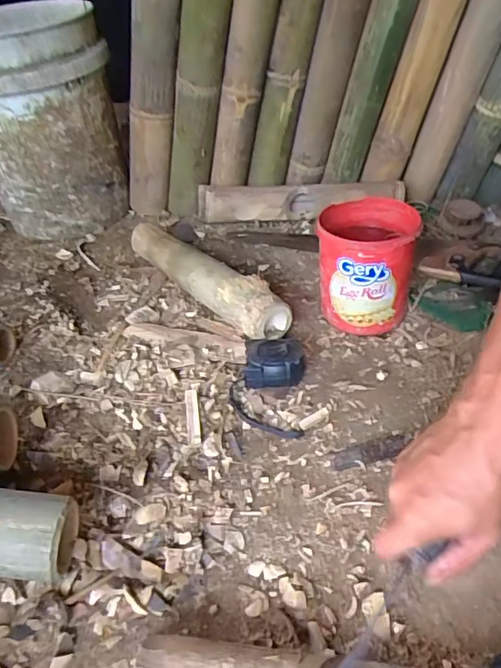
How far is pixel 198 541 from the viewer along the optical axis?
513mm

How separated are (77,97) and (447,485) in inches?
32.47

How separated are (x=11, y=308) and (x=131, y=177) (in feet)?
1.17

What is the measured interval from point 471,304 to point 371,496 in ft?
1.26

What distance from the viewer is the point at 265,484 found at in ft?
1.85

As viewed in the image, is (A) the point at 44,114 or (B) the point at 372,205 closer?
(B) the point at 372,205

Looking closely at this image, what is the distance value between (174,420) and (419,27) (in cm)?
76.3

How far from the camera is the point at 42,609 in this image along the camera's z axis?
473 millimetres

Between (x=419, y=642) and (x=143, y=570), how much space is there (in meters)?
0.26

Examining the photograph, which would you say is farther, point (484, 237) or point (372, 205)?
point (484, 237)

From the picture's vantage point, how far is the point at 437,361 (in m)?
0.71

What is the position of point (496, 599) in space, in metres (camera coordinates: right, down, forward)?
(0.225, 0.243, 0.466)

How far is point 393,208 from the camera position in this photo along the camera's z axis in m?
0.75

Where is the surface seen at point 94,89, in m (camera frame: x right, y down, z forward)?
(-0.267, -0.418, 0.868)

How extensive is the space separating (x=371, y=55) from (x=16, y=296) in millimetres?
736

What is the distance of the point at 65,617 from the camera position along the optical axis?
0.47 meters

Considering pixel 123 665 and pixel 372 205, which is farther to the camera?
pixel 372 205

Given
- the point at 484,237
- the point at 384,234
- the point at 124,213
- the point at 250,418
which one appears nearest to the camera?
the point at 250,418

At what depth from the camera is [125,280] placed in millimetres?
884

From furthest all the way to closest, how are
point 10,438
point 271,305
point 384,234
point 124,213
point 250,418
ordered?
point 124,213 → point 384,234 → point 271,305 → point 250,418 → point 10,438

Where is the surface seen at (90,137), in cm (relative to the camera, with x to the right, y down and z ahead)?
(-28.7, -35.3, 91.4)

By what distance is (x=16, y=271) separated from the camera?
3.060 feet

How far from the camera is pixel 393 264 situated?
678 mm
